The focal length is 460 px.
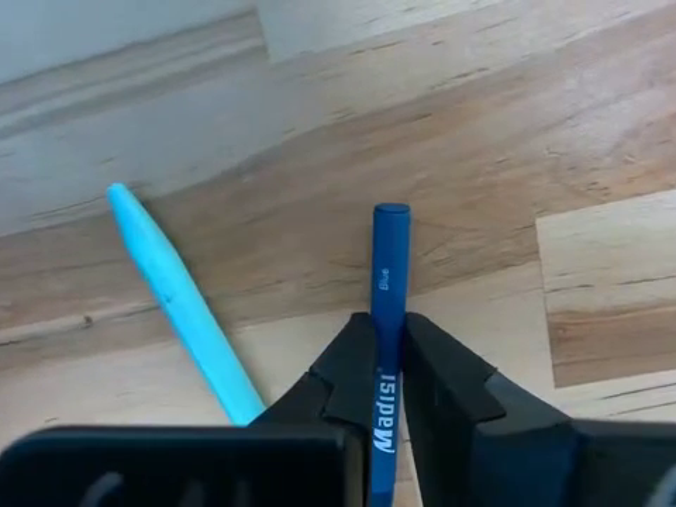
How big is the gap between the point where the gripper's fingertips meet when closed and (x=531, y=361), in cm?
3.5

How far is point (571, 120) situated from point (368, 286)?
5.7cm

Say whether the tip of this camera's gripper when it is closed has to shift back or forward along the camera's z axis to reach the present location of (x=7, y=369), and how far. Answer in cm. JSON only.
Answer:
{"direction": "forward", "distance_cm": 1.9}

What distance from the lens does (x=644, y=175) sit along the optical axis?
95 mm

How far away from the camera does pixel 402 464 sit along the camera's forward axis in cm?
12.3

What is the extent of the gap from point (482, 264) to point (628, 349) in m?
0.042

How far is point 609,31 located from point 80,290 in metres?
0.133

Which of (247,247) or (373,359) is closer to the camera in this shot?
(373,359)

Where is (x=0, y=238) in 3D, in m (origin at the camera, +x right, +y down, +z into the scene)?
(-0.084, -0.004, 0.116)

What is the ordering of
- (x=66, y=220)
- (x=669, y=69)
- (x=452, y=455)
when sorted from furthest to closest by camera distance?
(x=66, y=220)
(x=669, y=69)
(x=452, y=455)

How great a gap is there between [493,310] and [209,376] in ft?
0.235

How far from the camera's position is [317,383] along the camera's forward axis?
2.79 inches

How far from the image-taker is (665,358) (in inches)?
4.19

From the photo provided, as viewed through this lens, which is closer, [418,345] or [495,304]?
[418,345]

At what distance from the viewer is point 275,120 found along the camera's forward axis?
0.100m

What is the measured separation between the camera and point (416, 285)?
108mm

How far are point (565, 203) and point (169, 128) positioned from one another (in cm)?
8.9

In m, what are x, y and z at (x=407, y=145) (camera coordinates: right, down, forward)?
(0.015, -0.023, 0.098)

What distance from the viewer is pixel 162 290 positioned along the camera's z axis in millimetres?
108

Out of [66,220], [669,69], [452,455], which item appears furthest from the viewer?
[66,220]

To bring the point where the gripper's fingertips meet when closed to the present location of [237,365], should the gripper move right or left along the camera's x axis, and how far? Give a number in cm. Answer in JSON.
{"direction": "left", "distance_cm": 3.9}

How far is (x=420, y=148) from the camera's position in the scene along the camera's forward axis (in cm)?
9.8

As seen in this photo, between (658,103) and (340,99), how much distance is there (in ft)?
0.214

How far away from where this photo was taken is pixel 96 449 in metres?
0.035

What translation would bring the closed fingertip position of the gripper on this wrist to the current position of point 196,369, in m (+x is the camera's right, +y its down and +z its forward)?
(-0.051, 0.010, 0.012)

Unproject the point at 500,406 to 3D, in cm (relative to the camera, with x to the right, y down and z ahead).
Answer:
(2.3, 2.2, 6.4)
